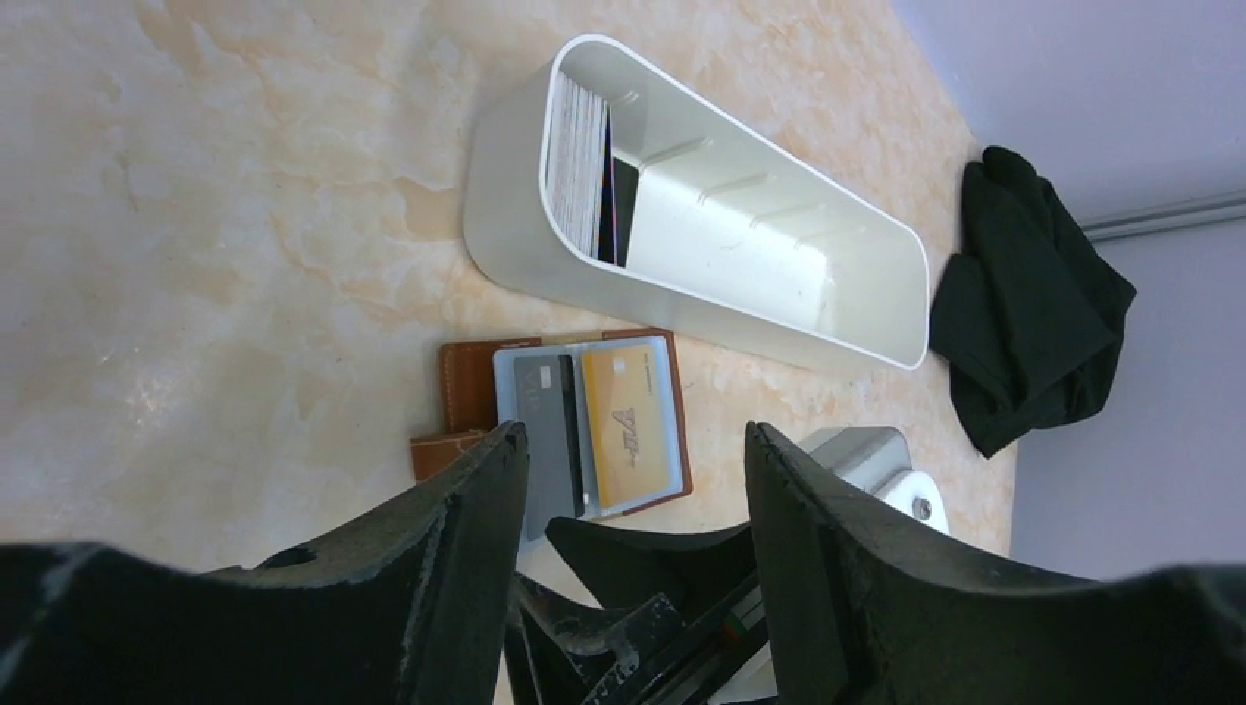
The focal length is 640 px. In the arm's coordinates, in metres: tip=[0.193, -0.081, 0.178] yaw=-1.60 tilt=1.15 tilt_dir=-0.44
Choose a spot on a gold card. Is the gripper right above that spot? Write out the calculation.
Gold card: at (620, 385)
Going straight down, the gripper lands at: (374, 431)
Error right in the picture ≈ 0.130 m
Error up in the picture ≈ 0.026 m
Picture right, in the arm's axes = (cos(yaw), sin(yaw)) = (cos(-1.60), sin(-1.60)) = (-0.029, -1.000)
Picture up, in the arm's axes = (-sin(yaw), cos(yaw)) = (1.000, -0.029)
Move = error right * picture right + error up * picture up = 0.130 * (-0.029, -1.000) + 0.026 * (1.000, -0.029) = (0.022, -0.131) m
Target = tip + move = (0.193, -0.081) + (0.022, -0.131) = (0.215, -0.212) m
Distance to move = sqrt(0.022^2 + (-0.131)^2) = 0.133 m
Lined up (within 0.02 m)? 0.133 >= 0.02, so no
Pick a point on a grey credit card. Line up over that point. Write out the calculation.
Grey credit card: at (542, 373)
Going straight down, the gripper lands at: (374, 431)
Error right in the picture ≈ 0.074 m
Error up in the picture ≈ 0.028 m
Picture right, in the arm's axes = (cos(yaw), sin(yaw)) = (cos(-1.60), sin(-1.60)) = (-0.029, -1.000)
Picture up, in the arm's axes = (-sin(yaw), cos(yaw)) = (1.000, -0.029)
Move = error right * picture right + error up * picture up = 0.074 * (-0.029, -1.000) + 0.028 * (1.000, -0.029) = (0.026, -0.075) m
Target = tip + move = (0.193, -0.081) + (0.026, -0.075) = (0.219, -0.156) m
Distance to move = sqrt(0.026^2 + (-0.075)^2) = 0.079 m
Lined up to begin with (within 0.02 m)? 0.079 >= 0.02, so no
